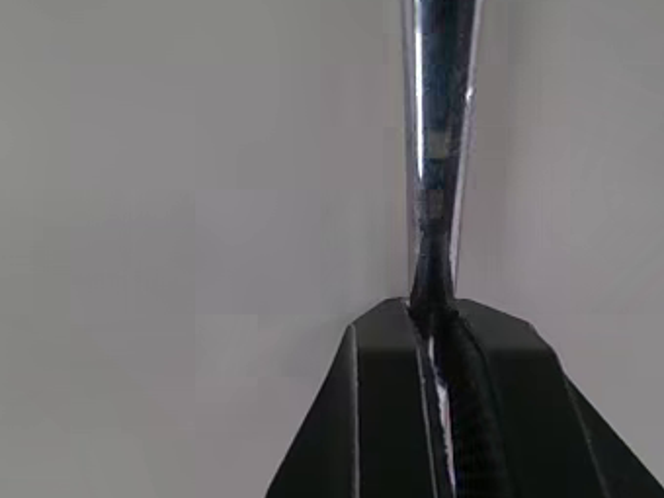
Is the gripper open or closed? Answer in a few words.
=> Closed on a shiny metal object
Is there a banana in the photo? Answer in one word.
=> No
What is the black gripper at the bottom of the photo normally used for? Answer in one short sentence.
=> It is used for picking up and holding things.
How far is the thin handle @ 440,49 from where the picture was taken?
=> 81 mm
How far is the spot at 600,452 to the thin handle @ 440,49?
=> 43 mm
